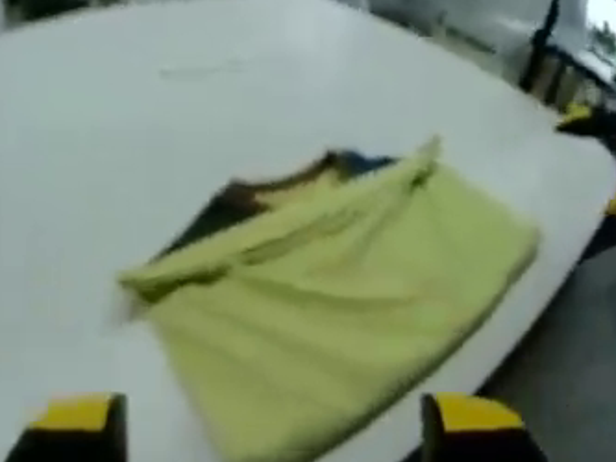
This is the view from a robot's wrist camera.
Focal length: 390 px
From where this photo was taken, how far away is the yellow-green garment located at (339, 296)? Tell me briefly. Roughly 11.2 inches.
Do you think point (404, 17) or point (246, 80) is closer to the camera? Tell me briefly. Looks like point (246, 80).
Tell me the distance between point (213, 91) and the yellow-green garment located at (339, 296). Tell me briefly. ~14.4 inches
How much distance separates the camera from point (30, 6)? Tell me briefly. The camera is 82.2 inches from point (30, 6).
